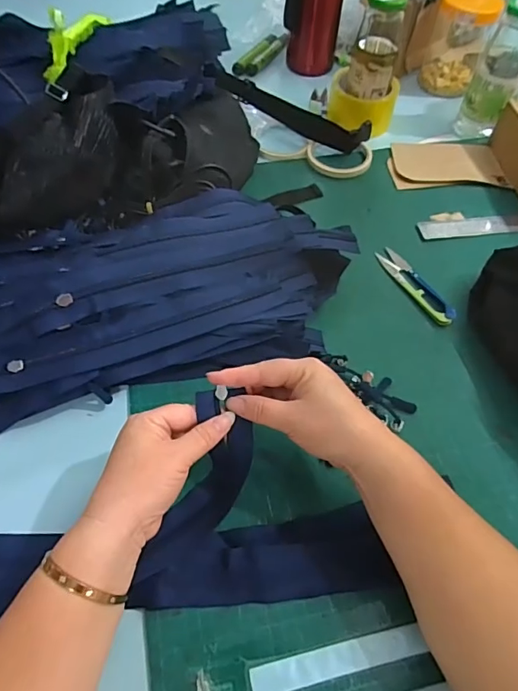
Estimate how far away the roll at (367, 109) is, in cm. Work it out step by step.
Opposite edges: (328, 93), (394, 110)
Actual size ≈ 9.9 cm
Size in the image = √((394 − 328)² + (110 − 93)²) = 68 px
Focal length ≈ 470 px
Depth = focal length × actual size ÷ size in the image = 470 × 9.9 ÷ 68 = 68.4 cm
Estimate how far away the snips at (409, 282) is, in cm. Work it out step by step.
Opposite edges: (376, 251), (448, 325)
Actual size ≈ 11.8 cm
Size in the image = √((448 − 376)² + (325 − 251)²) = 103 px
Depth = focal length × actual size ÷ size in the image = 470 × 11.8 ÷ 103 = 53.8 cm
